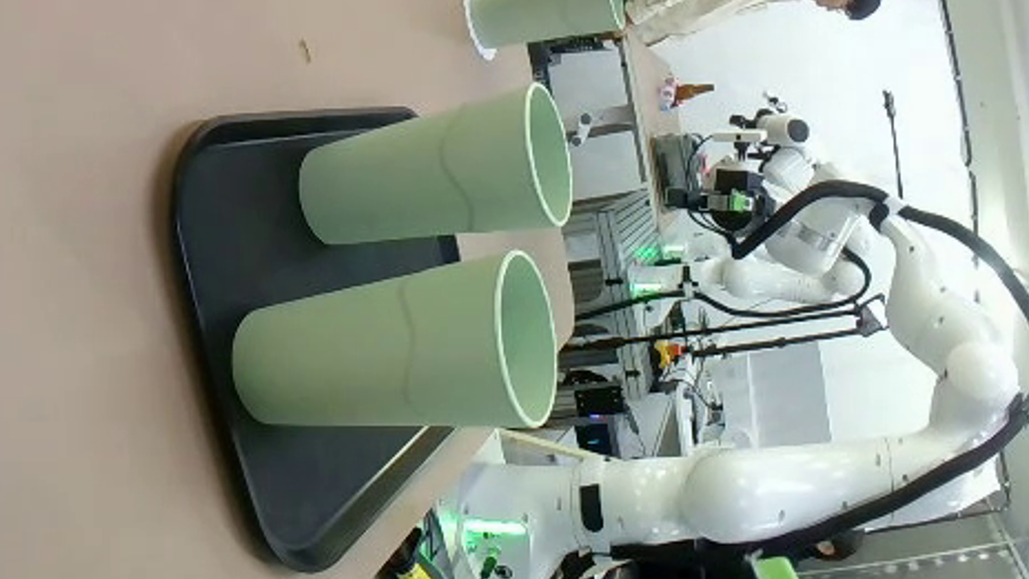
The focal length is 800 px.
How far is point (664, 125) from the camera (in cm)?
250.4
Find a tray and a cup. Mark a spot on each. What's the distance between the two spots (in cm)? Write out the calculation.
Tray: at (311, 484), depth: about 45.9 cm
Cup: at (449, 347), depth: about 35.1 cm
Gap across the image: about 13.2 cm
Depth gap = 45.9 - 35.1 = 10.8 cm
Total distance = sqrt(gap across the image^2 + depth gap^2) = sqrt(13.2^2 + 10.8^2) = 17.1 cm
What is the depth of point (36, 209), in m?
0.284
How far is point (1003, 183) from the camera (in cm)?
386.3
